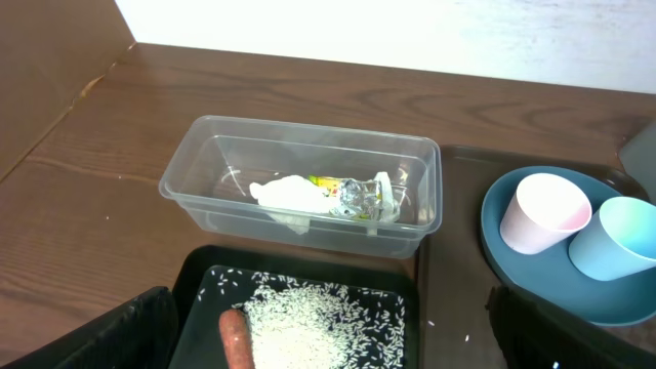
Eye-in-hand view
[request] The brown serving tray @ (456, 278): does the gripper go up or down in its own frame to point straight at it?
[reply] Down.
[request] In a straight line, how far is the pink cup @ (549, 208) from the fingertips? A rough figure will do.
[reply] ~38 centimeters.
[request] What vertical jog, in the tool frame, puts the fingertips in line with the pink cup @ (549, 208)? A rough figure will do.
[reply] 12 centimeters down.
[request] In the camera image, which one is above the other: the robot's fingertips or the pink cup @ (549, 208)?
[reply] The pink cup @ (549, 208).
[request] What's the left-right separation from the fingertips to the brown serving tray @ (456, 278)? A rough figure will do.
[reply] 15 centimeters right.
